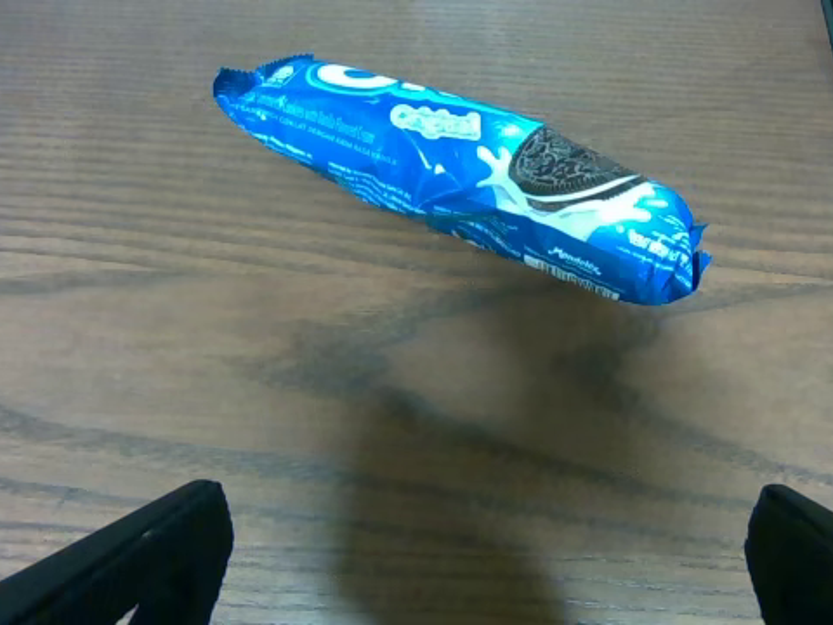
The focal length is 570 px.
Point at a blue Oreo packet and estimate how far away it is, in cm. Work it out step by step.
Location: (452, 162)
Edge pixels: (220, 70), (708, 262)
Size in the image = √((708 - 220)² + (262 - 70)²) = 524 px
True size ≈ 18.3 cm
Depth = focal length × true size / size in the image = 570 × 18.3 / 524 = 19.9 cm
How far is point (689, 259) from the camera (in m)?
0.174
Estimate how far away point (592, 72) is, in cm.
25.3
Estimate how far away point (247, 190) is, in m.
0.233
